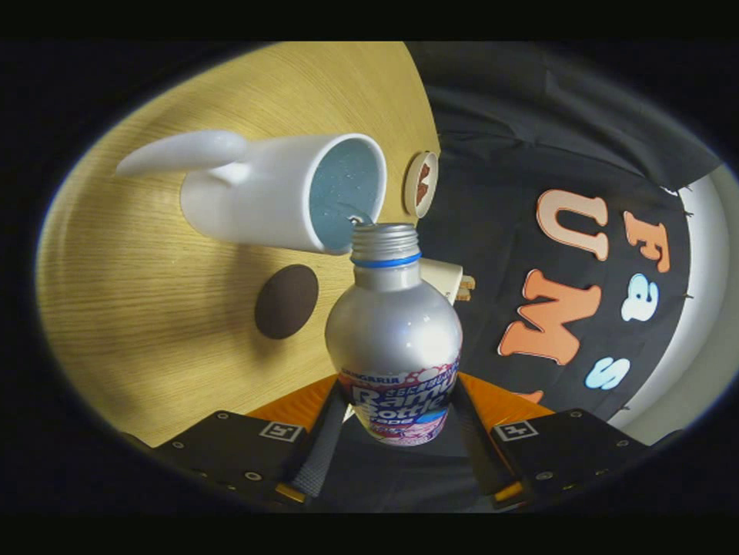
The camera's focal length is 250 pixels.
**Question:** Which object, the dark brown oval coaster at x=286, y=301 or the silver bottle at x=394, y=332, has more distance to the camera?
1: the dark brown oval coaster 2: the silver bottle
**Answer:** 1

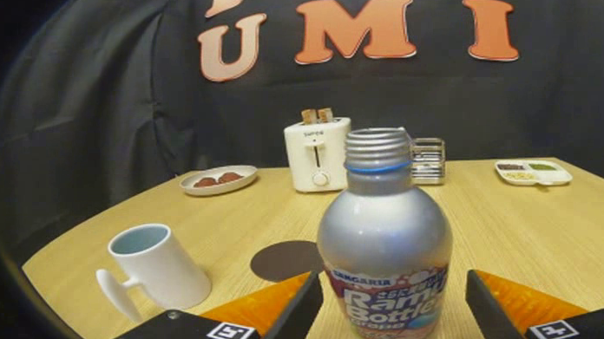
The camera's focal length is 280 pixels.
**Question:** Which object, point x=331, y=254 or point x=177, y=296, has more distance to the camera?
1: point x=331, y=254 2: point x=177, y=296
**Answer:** 2

